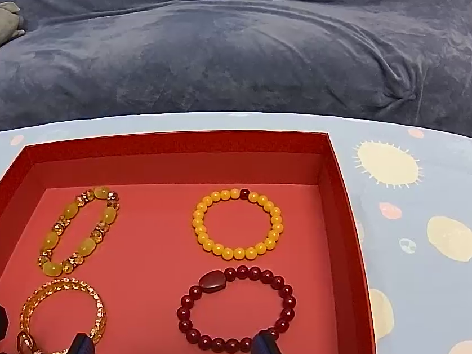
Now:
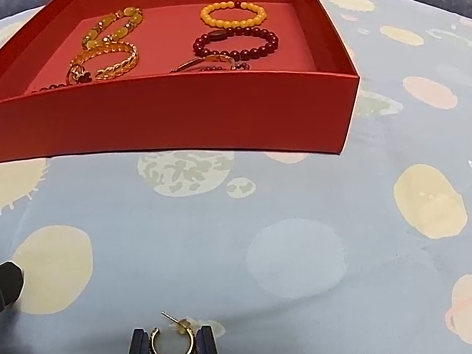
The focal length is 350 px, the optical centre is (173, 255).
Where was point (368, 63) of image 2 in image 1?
[407, 332]
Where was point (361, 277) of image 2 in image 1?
out of view
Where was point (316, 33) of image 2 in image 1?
[350, 329]
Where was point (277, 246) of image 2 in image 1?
out of view
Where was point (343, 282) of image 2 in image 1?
out of view
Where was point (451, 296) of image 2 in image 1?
out of view
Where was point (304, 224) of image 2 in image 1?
out of view
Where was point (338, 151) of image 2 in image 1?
out of view
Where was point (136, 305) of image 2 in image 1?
out of view
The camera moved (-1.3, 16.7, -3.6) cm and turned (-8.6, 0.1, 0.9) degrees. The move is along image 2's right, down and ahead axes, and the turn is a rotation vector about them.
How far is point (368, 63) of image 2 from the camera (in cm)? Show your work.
In image 1: (407, 332)
Lens distortion: too large to triangulate
Depth by eye ≈ 21.1 cm
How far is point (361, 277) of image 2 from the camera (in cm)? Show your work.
In image 1: out of view, so can't triangulate
Depth by eye ≈ 13.5 cm
